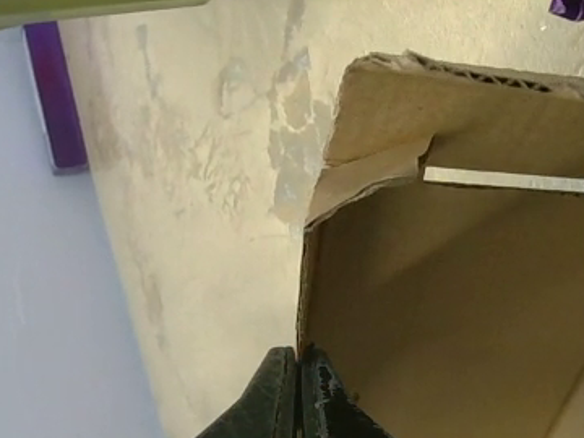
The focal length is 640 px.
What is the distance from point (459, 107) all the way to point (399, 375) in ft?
0.26

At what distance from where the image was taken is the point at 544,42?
16.7 cm

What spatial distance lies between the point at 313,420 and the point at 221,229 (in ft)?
1.06

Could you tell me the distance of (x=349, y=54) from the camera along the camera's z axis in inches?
9.75

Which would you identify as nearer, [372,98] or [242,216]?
[372,98]

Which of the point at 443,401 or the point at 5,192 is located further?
the point at 5,192

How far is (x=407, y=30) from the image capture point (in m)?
0.21

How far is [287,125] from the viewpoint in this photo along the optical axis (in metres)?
0.30

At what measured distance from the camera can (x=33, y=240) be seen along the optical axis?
791mm

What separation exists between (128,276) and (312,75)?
0.51 m

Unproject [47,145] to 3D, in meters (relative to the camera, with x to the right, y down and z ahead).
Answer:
(-0.297, -0.088, 0.793)

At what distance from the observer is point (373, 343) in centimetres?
15.6

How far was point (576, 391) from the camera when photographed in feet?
0.60

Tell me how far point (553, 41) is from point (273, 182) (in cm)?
18.4

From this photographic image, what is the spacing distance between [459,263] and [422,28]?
9.2 centimetres

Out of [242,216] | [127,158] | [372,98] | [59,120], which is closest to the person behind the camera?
[372,98]

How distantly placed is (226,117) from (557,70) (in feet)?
0.76

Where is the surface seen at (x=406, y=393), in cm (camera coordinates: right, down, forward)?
(3.2, 4.8, 17.1)

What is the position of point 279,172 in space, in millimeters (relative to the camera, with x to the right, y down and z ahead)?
(-6, -22, 320)

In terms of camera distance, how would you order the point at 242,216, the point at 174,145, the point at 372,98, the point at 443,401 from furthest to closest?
the point at 174,145 → the point at 242,216 → the point at 443,401 → the point at 372,98

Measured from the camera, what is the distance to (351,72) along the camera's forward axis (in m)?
0.11

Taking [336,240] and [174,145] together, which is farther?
[174,145]

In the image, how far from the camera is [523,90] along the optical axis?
0.12 meters
